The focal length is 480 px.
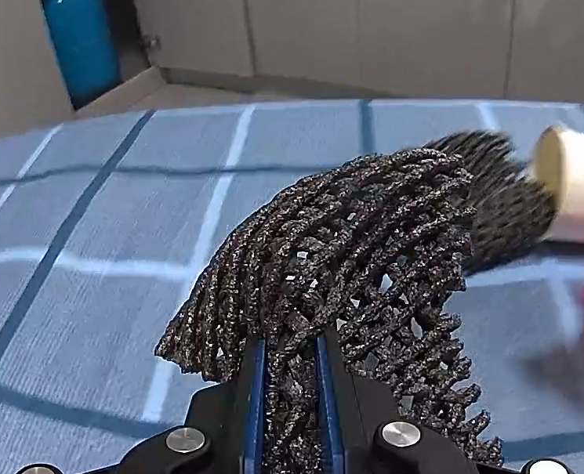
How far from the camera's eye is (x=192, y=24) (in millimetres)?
1580

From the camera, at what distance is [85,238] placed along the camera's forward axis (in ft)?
1.06

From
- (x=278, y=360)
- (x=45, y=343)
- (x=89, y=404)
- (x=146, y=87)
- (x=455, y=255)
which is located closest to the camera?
(x=278, y=360)

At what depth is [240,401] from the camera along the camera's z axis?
0.09m

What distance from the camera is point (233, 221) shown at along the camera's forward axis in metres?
0.32

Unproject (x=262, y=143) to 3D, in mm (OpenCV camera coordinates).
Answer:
(-24, -77, 394)

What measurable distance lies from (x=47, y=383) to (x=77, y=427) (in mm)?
36

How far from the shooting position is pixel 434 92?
129.6 centimetres

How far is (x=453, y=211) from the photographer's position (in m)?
0.15

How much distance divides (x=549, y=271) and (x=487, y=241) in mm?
45

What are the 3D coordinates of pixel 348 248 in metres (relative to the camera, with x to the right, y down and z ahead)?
(0.016, 0.003, 0.135)

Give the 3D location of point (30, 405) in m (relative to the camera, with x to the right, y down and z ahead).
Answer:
(-0.138, 0.091, 0.220)

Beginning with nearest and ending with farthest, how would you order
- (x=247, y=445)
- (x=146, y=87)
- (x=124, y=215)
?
(x=247, y=445) < (x=124, y=215) < (x=146, y=87)

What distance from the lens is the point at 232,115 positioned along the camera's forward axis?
43.9 centimetres

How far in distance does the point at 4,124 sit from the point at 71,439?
1.41 metres

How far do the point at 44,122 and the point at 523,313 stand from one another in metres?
1.57

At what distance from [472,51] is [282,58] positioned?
61.7 cm

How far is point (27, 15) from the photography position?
1.22 meters

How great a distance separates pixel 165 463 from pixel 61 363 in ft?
0.67

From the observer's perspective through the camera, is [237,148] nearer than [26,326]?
No

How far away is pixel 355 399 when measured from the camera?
91 millimetres

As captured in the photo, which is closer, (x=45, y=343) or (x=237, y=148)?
(x=45, y=343)

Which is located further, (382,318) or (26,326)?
(26,326)
